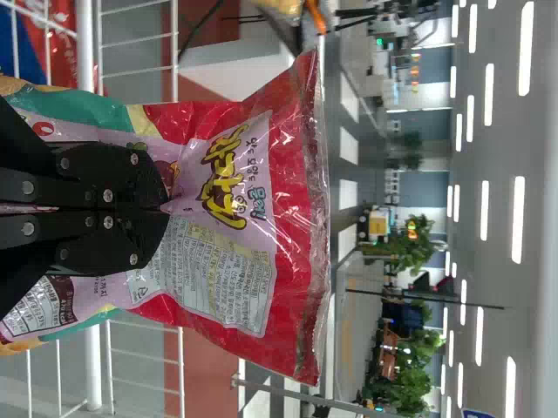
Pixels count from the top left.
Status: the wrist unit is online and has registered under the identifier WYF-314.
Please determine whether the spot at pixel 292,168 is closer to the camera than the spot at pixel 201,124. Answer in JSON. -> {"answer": true}
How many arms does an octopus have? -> Eight arms
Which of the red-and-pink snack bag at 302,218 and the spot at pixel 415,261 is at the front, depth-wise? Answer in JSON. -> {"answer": "red-and-pink snack bag at 302,218"}
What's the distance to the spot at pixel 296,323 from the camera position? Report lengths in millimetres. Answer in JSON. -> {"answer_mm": 168}
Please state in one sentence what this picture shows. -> A black gripper is holding a colourful snack bag beside a white wire rack in a large indoor space.
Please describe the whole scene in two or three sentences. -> The view appears turned on its side, with a black gripper at the left edge against a red and pink snack bag that bears yellow lettering and printed text. White wire racking stands behind the bag. Beyond it is a large indoor space with green plants and rows of bright ceiling lights.
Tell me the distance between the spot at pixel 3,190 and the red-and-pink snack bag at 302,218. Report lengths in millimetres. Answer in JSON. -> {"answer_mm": 116}
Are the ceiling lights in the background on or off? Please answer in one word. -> On
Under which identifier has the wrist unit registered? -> WYF-314
